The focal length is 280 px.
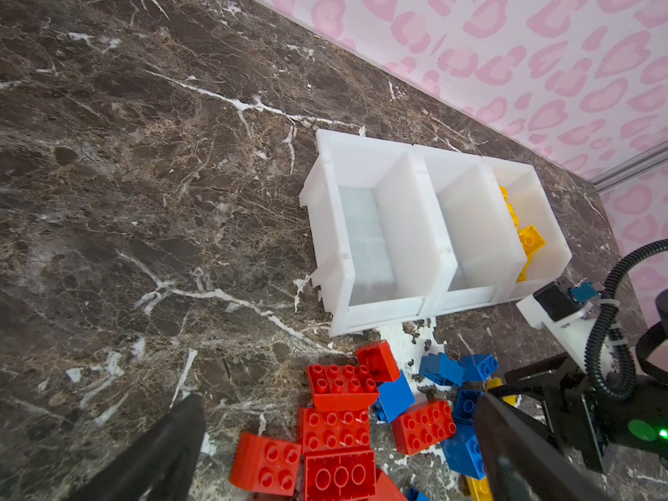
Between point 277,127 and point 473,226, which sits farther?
point 473,226

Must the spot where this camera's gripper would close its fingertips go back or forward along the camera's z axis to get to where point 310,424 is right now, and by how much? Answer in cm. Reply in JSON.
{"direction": "forward", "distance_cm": 13.7}

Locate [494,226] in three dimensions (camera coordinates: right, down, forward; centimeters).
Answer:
(20.5, -2.8, 35.6)

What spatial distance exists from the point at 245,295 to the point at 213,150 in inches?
6.08

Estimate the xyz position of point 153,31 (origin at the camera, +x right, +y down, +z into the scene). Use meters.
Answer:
(-0.210, -0.239, 0.329)

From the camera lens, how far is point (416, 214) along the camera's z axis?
308 mm

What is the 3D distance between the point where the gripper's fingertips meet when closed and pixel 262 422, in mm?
180

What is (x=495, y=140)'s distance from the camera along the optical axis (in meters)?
0.58

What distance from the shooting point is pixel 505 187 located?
449mm

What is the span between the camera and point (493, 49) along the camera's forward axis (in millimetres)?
490

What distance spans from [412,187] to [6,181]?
1.173 feet

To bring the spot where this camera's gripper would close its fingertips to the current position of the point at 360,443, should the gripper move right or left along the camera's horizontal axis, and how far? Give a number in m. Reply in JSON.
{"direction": "right", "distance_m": 0.021}

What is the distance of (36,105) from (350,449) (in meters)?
0.40

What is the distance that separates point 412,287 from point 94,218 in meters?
0.31

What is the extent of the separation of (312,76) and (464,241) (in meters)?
0.32

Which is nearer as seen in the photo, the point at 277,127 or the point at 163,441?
the point at 163,441

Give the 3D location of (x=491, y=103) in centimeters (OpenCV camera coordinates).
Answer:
(32.5, -28.4, 57.3)

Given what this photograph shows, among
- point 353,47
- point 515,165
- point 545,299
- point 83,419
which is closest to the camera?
point 83,419

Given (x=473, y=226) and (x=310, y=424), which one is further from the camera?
(x=473, y=226)

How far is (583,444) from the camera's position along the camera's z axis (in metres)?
0.24

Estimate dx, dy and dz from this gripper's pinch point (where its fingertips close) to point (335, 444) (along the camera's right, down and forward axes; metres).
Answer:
(-0.001, 0.101, 0.139)

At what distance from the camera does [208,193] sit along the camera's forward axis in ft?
0.95

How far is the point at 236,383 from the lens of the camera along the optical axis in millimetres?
242

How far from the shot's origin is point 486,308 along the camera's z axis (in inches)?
15.60

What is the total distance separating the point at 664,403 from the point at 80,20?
0.63 meters

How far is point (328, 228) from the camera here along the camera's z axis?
10.36 inches

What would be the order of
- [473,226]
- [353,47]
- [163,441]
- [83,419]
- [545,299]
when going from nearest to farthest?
[163,441]
[83,419]
[545,299]
[473,226]
[353,47]
